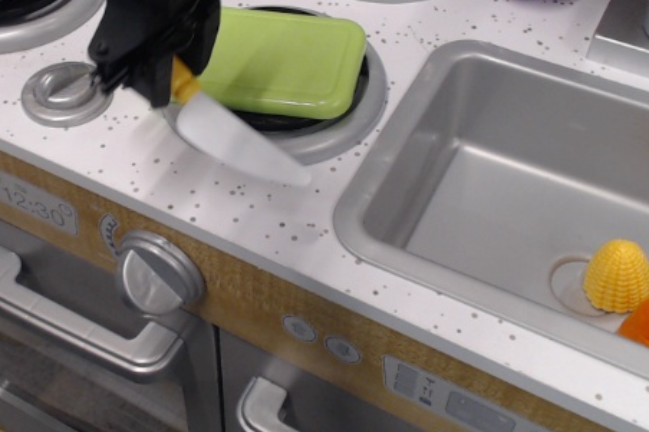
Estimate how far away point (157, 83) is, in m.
0.423
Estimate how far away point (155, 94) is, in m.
0.431
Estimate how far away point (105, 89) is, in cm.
40.3
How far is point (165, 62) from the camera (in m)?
0.417
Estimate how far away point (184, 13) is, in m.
0.406
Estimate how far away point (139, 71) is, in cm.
41.7
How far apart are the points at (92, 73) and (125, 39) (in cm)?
2.4
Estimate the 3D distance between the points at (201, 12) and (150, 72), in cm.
4.3
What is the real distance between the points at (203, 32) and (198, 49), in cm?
1.6
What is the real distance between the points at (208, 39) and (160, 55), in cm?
4.4
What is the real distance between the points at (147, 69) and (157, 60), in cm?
0.7
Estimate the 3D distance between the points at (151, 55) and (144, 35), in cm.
1.5
